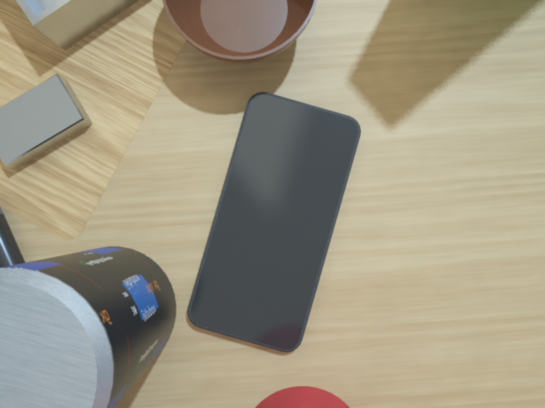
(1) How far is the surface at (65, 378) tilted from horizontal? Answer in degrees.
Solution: 0°.
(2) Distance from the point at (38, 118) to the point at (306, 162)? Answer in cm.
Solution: 16 cm.
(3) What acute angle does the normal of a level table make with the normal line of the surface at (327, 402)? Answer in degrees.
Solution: 85°.
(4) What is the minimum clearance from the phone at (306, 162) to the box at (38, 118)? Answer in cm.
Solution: 9 cm.
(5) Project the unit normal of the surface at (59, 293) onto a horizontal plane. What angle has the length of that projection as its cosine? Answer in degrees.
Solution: 45°.
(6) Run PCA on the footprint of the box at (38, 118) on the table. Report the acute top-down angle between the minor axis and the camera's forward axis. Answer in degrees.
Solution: 31°.
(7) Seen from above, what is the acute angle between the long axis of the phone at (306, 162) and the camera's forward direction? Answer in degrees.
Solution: 17°.
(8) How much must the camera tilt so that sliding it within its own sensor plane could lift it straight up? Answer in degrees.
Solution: 89°.
